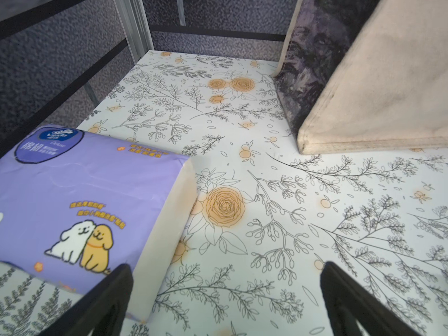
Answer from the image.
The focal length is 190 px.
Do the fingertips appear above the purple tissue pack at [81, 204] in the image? No.
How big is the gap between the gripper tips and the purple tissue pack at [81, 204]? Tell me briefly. 9.2 centimetres.
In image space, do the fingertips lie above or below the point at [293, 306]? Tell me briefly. The fingertips appear above the point at [293, 306] in the image.
